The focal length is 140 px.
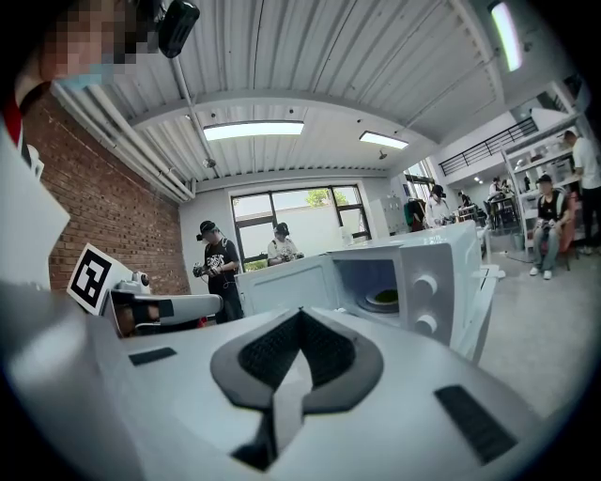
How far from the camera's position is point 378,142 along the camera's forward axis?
1.780 meters

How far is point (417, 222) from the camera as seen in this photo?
3.198 m

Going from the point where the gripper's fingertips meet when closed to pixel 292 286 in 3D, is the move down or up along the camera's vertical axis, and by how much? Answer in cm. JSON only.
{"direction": "down", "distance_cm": 10.6}

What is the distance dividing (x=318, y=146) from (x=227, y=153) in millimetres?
1549

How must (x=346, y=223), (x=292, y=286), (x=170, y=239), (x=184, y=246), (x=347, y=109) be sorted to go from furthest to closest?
(x=346, y=223), (x=184, y=246), (x=170, y=239), (x=347, y=109), (x=292, y=286)

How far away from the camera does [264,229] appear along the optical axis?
294.6 centimetres

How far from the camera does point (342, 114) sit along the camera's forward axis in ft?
5.059

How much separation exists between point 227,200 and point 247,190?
46.4 cm

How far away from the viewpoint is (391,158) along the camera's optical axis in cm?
289.4

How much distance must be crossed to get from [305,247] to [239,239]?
140.6cm

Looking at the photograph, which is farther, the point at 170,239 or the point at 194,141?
the point at 170,239

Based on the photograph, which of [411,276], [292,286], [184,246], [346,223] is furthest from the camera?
[346,223]

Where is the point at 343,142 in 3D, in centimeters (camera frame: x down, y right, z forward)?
(-170.0, 75.1, 220.4)

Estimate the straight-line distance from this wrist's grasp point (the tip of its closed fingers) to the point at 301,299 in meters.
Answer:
0.372

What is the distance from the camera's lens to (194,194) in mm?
2234

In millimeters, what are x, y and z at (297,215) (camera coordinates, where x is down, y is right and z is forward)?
(-474, -94, 3110)

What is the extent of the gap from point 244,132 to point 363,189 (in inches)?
118.50

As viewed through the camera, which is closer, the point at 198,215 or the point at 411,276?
the point at 411,276

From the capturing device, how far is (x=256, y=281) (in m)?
0.392

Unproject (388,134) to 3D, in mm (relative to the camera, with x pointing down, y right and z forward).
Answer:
(-1879, 1599, 2014)

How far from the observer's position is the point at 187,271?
2200 millimetres

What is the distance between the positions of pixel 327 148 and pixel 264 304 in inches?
108.28

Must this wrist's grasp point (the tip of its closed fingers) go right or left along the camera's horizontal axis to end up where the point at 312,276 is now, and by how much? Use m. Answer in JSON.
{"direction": "right", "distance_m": 0.044}

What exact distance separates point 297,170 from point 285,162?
1.185 feet

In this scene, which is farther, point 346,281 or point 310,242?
point 310,242

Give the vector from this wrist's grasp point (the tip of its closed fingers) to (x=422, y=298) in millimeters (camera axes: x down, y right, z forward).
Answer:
(45, 200, 67)

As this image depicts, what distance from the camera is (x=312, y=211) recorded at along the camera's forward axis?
319.9 cm
